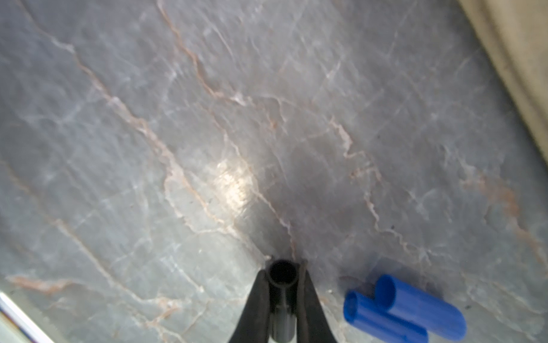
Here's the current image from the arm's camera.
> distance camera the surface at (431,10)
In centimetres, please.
6.2
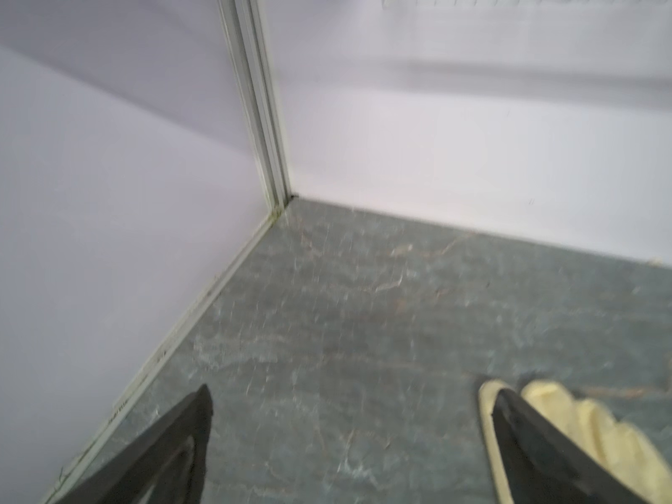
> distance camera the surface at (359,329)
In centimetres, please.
32.0
